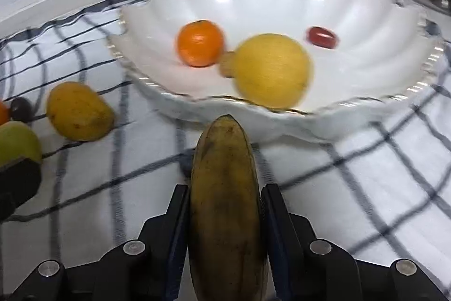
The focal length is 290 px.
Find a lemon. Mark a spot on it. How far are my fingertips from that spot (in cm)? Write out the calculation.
Where the fingertips would meet: pixel (228, 196), depth ≈ 12.9 cm
Lemon: pixel (272, 69), depth ≈ 19.5 cm
Forward = object depth − fingertip depth = 19.5 − 12.9 = 6.6 cm
Right of the fingertips ≈ 3.1 cm
Down from the fingertips ≈ -6.8 cm
Distance = √(forward² + right² + down²) = √(6.6² + 3.1² + (-6.8)²) = 10.0 cm
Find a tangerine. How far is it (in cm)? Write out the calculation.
Pixel: (199, 39)
Edge pixels: (176, 43), (224, 43)
Size in pixels = 224 − 176 = 48 px
Physical size ≈ 4.4 cm
Distance = focal length × physical size ÷ size in pixels = 290 × 4.4 ÷ 48 = 26.6 cm
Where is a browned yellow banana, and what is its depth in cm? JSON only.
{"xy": [225, 246], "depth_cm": 9.3}
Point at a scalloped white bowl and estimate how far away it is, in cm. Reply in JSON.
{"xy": [385, 56], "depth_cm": 24.7}
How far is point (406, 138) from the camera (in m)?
0.203
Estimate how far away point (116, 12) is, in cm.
41.6
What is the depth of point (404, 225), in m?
0.153
